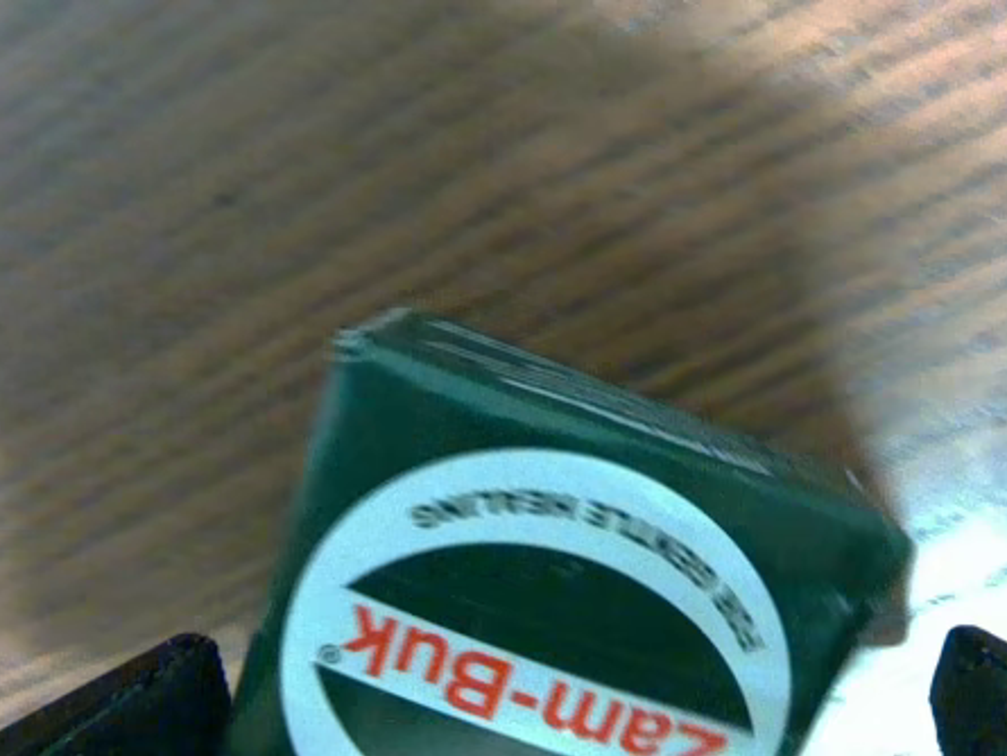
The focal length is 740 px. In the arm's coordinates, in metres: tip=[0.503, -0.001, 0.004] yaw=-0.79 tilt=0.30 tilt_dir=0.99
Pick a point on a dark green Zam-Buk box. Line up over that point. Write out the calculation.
Dark green Zam-Buk box: pixel (580, 587)
Going straight down, the gripper lands at: (557, 668)
Gap right in the image ≈ 0.003 m
Gap up in the image ≈ 0.018 m
Image right, in the arm's axes = (cos(yaw), sin(yaw)) = (cos(-0.79), sin(-0.79)) = (0.704, -0.710)
Image up, in the arm's axes = (-sin(yaw), cos(yaw)) = (0.710, 0.704)
Move = gap right * image right + gap up * image up = 0.003 * (0.704, -0.710) + 0.018 * (0.710, 0.704) = (0.015, 0.011) m
Goal = tip + move = (0.503, -0.001) + (0.015, 0.011) = (0.518, 0.010) m
Length of the move = sqrt(0.015^2 + 0.011^2) = 0.019 m
Lined up before the move (within 0.02 m)? 0.019 < 0.02, so yes
